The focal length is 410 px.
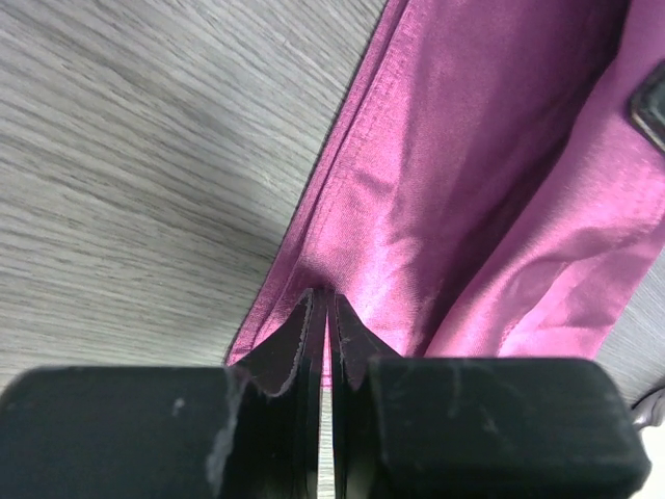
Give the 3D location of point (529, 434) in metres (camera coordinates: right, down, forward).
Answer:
(0.015, 0.014, 0.030)

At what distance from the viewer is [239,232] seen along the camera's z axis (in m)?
0.13

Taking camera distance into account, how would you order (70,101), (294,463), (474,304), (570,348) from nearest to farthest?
(294,463), (70,101), (474,304), (570,348)

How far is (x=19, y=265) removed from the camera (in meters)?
0.10

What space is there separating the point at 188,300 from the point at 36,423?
0.10 m

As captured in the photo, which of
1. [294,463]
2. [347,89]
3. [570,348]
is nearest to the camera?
[294,463]

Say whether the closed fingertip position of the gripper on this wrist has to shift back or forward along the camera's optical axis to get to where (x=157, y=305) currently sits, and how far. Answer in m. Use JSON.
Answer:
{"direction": "back", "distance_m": 0.025}

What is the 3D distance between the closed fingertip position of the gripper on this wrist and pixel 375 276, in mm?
25

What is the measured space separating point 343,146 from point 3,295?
102 millimetres

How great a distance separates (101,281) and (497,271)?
0.16 m

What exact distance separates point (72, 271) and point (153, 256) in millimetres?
21

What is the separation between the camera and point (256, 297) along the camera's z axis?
5.54 inches

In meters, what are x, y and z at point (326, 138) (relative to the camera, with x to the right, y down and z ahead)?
(-0.002, -0.035, 0.127)

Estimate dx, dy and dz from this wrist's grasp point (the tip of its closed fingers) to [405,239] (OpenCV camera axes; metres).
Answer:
(0.032, -0.023, 0.011)

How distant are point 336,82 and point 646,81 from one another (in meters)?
0.08

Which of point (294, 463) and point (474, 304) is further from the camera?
point (474, 304)

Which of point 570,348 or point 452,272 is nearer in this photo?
point 452,272

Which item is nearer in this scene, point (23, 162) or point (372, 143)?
point (23, 162)

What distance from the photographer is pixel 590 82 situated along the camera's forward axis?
168 mm

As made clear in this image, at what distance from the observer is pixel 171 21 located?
3.73 inches

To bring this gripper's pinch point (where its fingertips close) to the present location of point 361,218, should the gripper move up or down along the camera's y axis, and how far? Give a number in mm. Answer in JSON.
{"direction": "up", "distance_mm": 30}

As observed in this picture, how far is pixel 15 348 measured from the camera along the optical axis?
0.362 ft

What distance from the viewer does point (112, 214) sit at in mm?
107

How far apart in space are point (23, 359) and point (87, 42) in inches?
3.39

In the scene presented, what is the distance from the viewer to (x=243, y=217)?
12.5 cm

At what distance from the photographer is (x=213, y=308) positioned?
13.5 centimetres

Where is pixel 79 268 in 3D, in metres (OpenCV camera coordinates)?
(-0.069, 0.005, 0.109)
